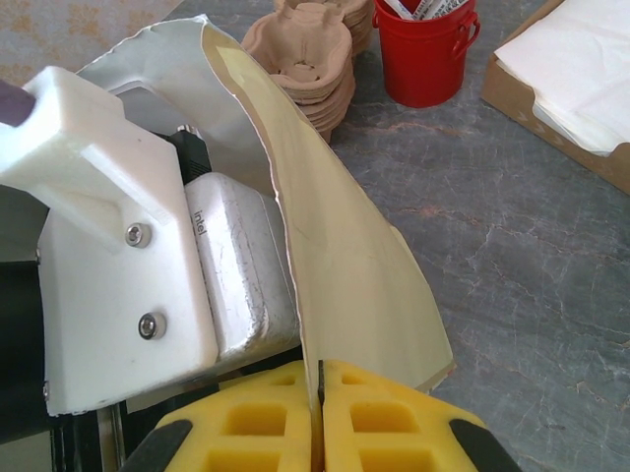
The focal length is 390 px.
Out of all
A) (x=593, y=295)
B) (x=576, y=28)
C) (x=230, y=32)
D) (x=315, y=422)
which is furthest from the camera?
(x=230, y=32)

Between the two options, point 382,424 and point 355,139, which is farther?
point 355,139

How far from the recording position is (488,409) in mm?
312

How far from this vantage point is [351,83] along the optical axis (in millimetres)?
397

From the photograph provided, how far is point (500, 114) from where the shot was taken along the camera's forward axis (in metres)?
0.414

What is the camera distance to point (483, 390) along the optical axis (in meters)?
0.318

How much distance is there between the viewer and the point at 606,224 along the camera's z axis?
1.135 ft

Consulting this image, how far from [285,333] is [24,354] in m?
0.075

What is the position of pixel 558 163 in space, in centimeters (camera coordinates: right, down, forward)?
(23.8, -6.9, 37.8)

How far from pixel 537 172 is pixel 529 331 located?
15.9 cm

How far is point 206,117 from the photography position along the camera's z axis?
0.450 feet

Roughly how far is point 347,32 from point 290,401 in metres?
0.379

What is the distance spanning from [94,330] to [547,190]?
0.399 meters

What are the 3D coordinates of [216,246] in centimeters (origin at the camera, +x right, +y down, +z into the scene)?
(-2.2, 0.3, 8.2)

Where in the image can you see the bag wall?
(335, 246)

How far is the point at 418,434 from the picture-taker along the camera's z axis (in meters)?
0.060

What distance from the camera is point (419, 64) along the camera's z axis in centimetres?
38.3

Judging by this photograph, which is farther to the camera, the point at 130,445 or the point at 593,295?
the point at 593,295
